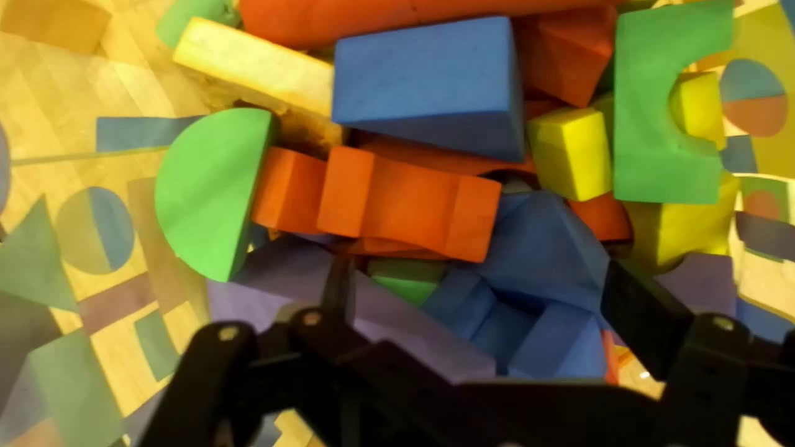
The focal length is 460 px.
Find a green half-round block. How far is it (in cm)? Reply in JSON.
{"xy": [208, 192], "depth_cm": 20.1}
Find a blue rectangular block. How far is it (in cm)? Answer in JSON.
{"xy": [428, 78], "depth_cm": 17.5}
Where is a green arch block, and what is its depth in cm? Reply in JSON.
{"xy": [646, 124], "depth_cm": 18.2}
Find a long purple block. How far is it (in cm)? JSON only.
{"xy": [404, 316], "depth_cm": 20.5}
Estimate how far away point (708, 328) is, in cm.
11.3
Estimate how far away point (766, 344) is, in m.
0.12
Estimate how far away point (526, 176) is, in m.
0.24
